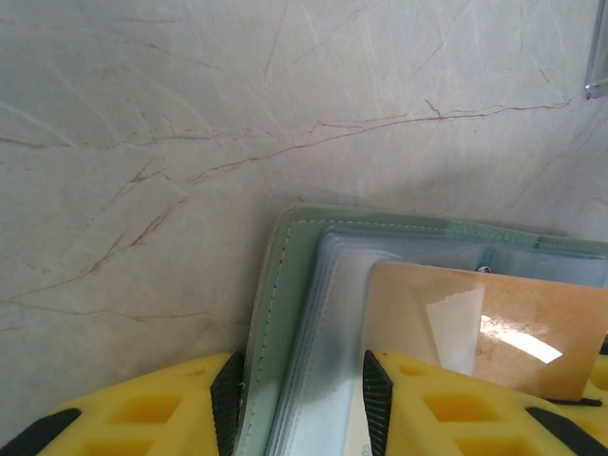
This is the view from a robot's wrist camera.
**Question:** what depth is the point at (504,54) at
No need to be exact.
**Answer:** 10 cm

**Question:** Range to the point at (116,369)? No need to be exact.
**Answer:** 8 cm

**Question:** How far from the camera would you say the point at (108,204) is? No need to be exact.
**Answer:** 7 cm

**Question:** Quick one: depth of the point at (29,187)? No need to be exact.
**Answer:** 6 cm

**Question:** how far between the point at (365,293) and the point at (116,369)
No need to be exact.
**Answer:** 6 cm

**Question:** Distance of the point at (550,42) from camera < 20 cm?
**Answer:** yes

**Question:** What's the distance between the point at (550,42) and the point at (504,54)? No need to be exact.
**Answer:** 2 cm

